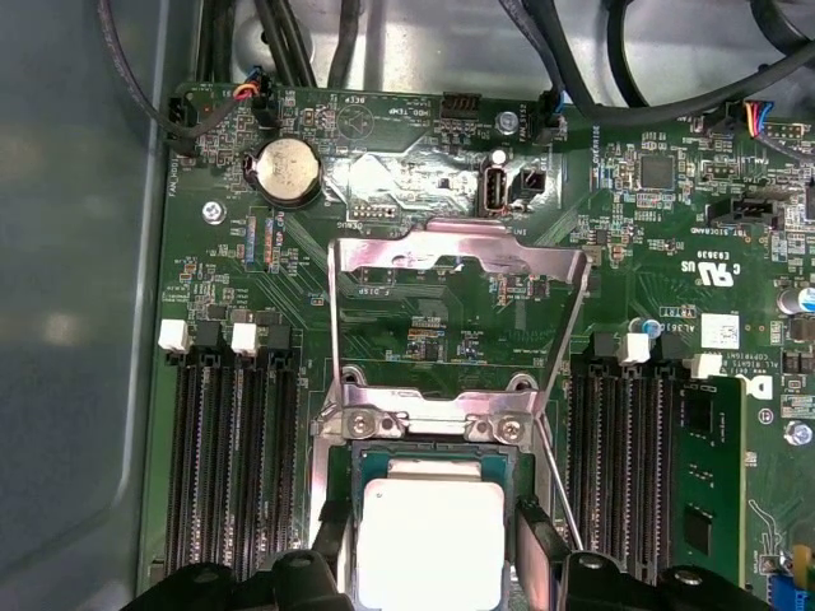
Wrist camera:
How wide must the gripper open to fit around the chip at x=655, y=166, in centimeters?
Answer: 1.1 cm
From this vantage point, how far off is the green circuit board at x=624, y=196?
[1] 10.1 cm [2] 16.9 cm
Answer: 2
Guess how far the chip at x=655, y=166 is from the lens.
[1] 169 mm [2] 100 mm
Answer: 1
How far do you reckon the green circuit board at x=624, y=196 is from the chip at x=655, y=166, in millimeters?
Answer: 15 mm
